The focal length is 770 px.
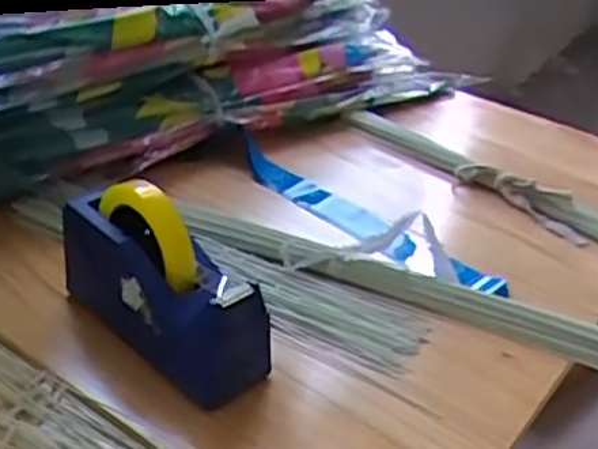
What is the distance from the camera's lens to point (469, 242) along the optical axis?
32.86 inches

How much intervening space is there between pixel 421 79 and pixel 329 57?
147mm

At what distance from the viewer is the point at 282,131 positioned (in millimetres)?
999

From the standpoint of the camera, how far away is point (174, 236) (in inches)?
24.13

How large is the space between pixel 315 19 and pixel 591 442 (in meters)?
0.780

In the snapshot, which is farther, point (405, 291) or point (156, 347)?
point (405, 291)

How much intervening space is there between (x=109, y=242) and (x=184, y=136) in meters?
0.299

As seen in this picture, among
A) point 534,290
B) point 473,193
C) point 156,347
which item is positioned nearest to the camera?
point 156,347

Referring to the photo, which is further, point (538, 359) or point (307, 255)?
point (307, 255)

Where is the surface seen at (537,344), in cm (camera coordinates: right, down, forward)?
(21.5, 10.8, 68.9)

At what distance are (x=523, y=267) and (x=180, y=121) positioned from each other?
424mm

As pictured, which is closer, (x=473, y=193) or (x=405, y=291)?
(x=405, y=291)

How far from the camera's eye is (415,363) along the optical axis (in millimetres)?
660

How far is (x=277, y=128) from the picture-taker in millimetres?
995

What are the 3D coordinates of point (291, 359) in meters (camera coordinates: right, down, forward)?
(-0.006, 0.114, 0.654)

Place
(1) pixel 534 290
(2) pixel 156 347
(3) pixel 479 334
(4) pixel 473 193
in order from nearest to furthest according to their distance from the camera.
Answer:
(2) pixel 156 347 < (3) pixel 479 334 < (1) pixel 534 290 < (4) pixel 473 193

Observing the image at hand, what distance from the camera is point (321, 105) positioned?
41.10 inches

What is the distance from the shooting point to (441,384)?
639 millimetres

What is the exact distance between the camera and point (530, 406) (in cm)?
63.3

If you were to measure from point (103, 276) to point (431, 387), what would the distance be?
0.287m

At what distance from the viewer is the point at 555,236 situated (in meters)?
0.838

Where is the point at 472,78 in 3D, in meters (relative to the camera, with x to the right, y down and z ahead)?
(0.251, -0.212, 1.111)

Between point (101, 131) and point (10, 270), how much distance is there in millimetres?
188
